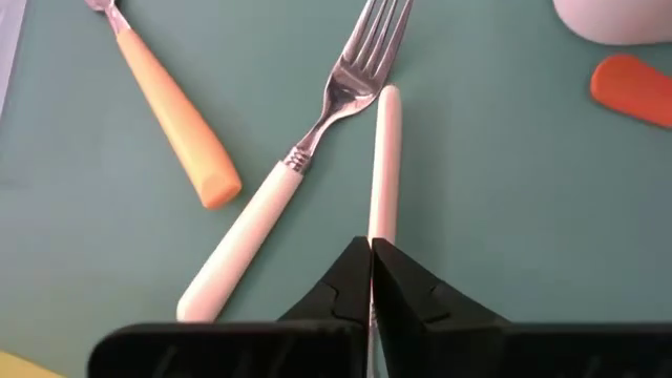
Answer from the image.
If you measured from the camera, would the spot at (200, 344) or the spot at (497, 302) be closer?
The spot at (200, 344).

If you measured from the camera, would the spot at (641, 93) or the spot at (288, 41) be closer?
The spot at (641, 93).

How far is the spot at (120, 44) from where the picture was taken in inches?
6.8 inches.

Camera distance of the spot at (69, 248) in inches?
6.8 inches.

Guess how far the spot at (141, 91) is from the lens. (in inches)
7.0 inches.

